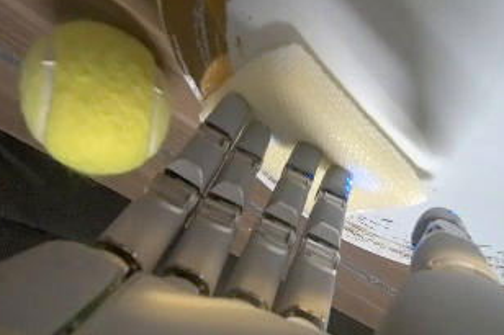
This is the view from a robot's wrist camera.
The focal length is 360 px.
The yellow ball measures 0.06 m across.
The actual distance between the pale yellow sponge at (329,110) and the yellow ball at (94,97) is close to 0.09 m.
The z-distance from the camera to the pale yellow sponge is 0.13 m.
